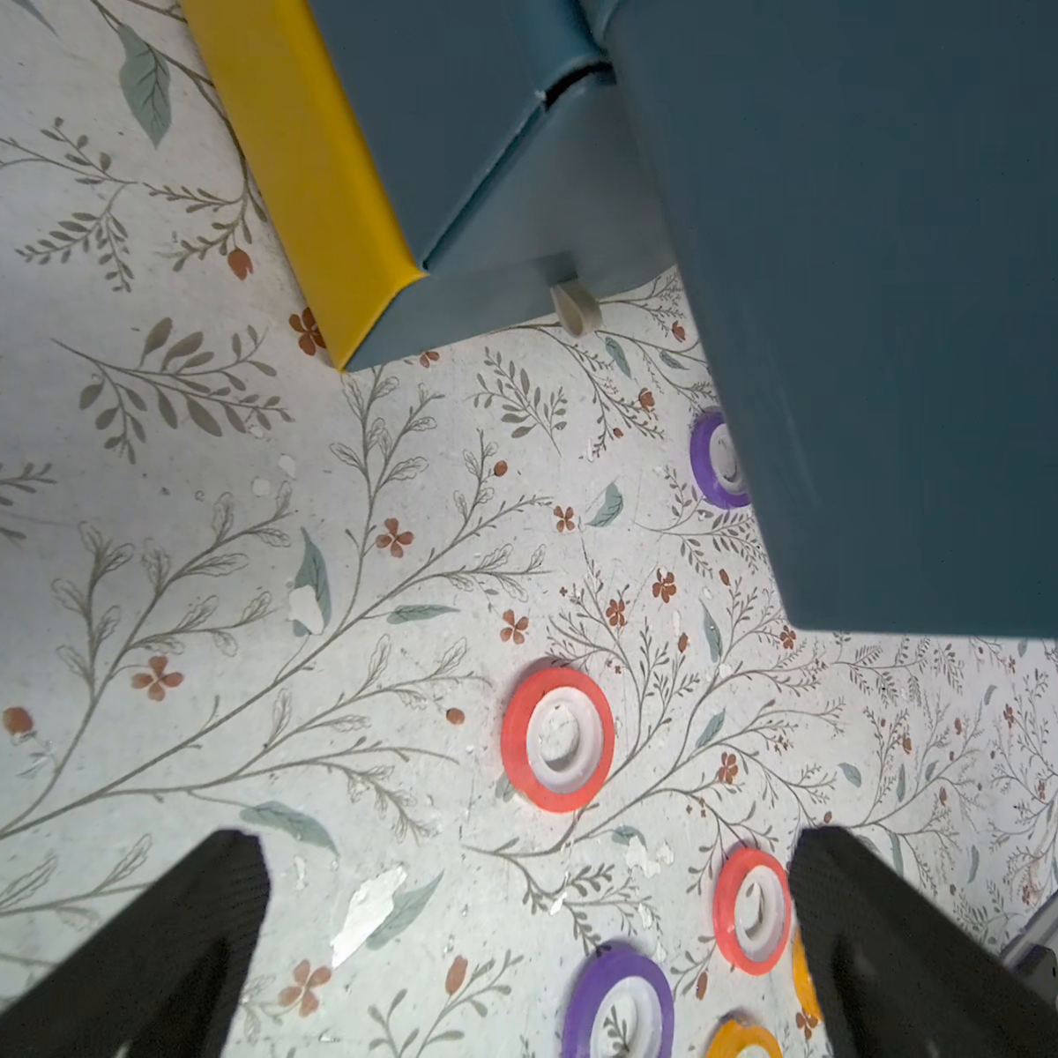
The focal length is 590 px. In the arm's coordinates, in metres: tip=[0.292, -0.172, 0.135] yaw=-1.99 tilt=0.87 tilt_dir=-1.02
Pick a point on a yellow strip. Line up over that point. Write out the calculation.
Yellow strip: pixel (259, 41)
Where the gripper would land: (330, 754)
Gap right in the picture ≈ -0.048 m
Gap up in the picture ≈ 0.196 m
Picture right, in the arm's axes = (cos(yaw), sin(yaw)) = (cos(-1.99), sin(-1.99)) = (-0.407, -0.913)
Picture up, in the arm's axes = (-sin(yaw), cos(yaw)) = (0.913, -0.407)
Move = gap right · picture right + gap up · picture up = -0.048 · (-0.407, -0.913) + 0.196 · (0.913, -0.407) = (0.198, -0.036) m
Goal = tip + move = (0.292, -0.172) + (0.198, -0.036) = (0.490, -0.208) m
Distance to move = √(0.198² + (-0.036)²) = 0.201 m
Lined up before moving (within 0.02 m)? 0.201 ≥ 0.02, so no
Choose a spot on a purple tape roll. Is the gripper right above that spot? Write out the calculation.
Purple tape roll: pixel (617, 964)
Where the gripper would land: (330, 754)
Gap right in the picture ≈ 0.124 m
Gap up in the picture ≈ -0.089 m
Picture right, in the arm's axes = (cos(yaw), sin(yaw)) = (cos(-1.99), sin(-1.99)) = (-0.407, -0.913)
Picture up, in the arm's axes = (-sin(yaw), cos(yaw)) = (0.913, -0.407)
Move = gap right · picture right + gap up · picture up = 0.124 · (-0.407, -0.913) + (-0.089) · (0.913, -0.407) = (-0.132, -0.077) m
Goal = tip + move = (0.292, -0.172) + (-0.132, -0.077) = (0.160, -0.249) m
Distance to move = √((-0.132)² + (-0.077)²) = 0.153 m
Lined up (within 0.02 m)? 0.153 ≥ 0.02, so no
